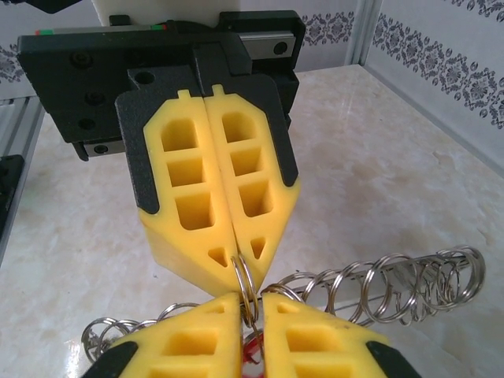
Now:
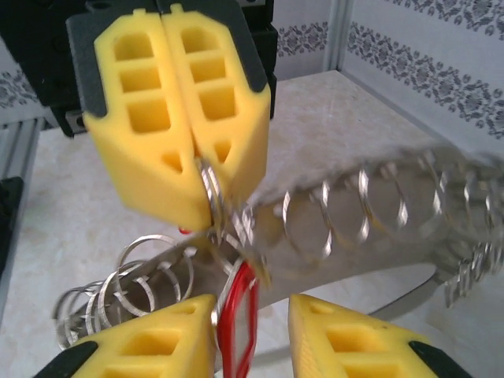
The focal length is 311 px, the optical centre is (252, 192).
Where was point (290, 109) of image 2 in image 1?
[307, 102]
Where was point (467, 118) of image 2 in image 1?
[499, 125]
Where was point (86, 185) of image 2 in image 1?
[88, 169]
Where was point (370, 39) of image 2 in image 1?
[398, 33]
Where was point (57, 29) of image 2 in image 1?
moved
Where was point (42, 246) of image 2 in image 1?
[38, 230]
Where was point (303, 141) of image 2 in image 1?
[319, 138]
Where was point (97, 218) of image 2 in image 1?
[97, 205]
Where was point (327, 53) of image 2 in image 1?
[350, 46]
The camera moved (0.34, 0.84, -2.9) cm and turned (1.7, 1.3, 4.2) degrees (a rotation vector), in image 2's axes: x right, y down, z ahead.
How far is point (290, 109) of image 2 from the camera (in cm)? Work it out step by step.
Same point in image 1: (307, 102)
Lens distortion: small
Corrected for the turn = (307, 102) rotated by (-1.7, -1.3, -4.2) degrees = (293, 109)
Disparity in x = 293 - 290 = 3 px, too small to triangulate
Depth by eye ~ 66.7 cm
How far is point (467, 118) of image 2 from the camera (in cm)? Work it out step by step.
Same point in image 1: (499, 125)
Lens distortion: small
Corrected for the turn = (499, 125) rotated by (-1.7, -1.3, -4.2) degrees = (481, 118)
Disparity in x = 481 - 467 = 14 px
Pixels from centre = 481 - 252 = 229 px
Depth = (focal length * move right - pixels from centre * move ahead) / disparity = (311 * 0.34 - 229 * (-2.9)) / 14 = (105.74 - (-664.1)) / 14 = 769.84 / 14 = 55.0 cm
